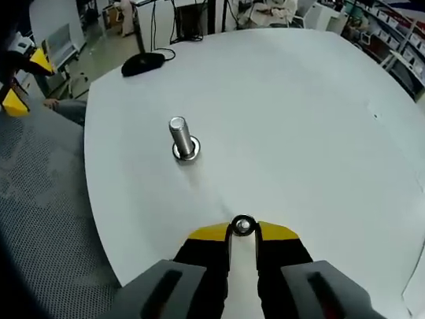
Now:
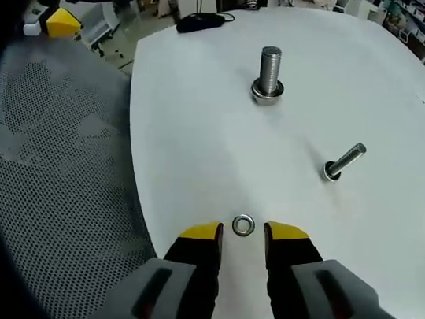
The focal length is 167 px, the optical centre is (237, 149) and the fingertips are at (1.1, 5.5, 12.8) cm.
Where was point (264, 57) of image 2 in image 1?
[173, 129]
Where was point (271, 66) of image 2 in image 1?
[181, 135]
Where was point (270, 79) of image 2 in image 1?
[184, 144]
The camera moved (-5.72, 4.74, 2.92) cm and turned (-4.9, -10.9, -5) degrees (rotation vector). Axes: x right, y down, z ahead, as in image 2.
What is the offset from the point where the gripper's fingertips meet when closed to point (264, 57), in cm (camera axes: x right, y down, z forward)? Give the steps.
Same point in image 1: (173, 129)
Lens distortion: too large to triangulate
Depth by eye: about 13.5 cm
Right of the camera: about 2.5 cm
Down from the camera: about -8.5 cm
From the fingertips = (right, down, depth) - fingertips = (2.5, -8.5, 13.5) - (1.1, 5.5, 12.8) = (1.4, -14.0, 0.7) cm
Would the fingertips close on that exact spot? no
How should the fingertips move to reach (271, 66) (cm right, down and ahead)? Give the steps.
Same point in image 1: (181, 135)
Lens distortion: too large to triangulate
Depth by eye: about 14.3 cm
Right of the camera: about 3.2 cm
Down from the camera: about -8.0 cm
From the fingertips = (right, down, depth) - fingertips = (3.2, -8.0, 14.3) - (1.1, 5.5, 12.8) = (2.1, -13.5, 1.5) cm
Would the fingertips close on that exact spot? no
